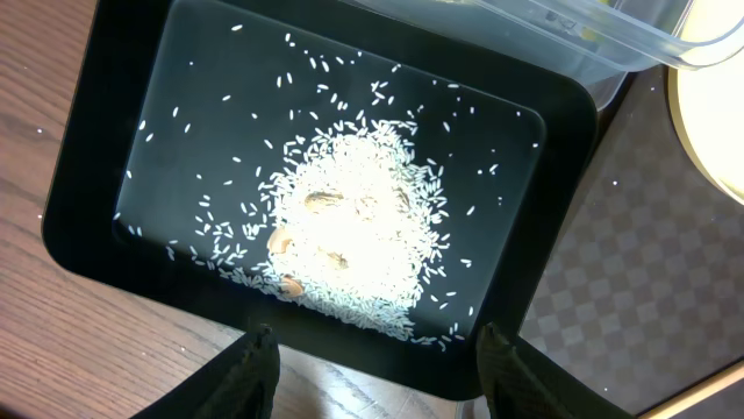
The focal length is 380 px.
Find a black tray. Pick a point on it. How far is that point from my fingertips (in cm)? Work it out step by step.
Where the fingertips would meet: pixel (371, 344), depth ≈ 9.5 cm
Black tray: pixel (509, 232), depth ≈ 23.8 cm
Ahead = object depth - fingertip depth = 23.8 - 9.5 = 14.3 cm
Right of the fingertips ≈ 8.6 cm
Down from the fingertips ≈ -2.0 cm
Total distance = sqrt(ahead^2 + right^2 + down^2) = sqrt(14.3^2 + 8.6^2 + (-2.0)^2) = 16.8 cm
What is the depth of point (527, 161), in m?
0.235
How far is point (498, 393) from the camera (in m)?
0.075
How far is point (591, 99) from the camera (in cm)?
19.2
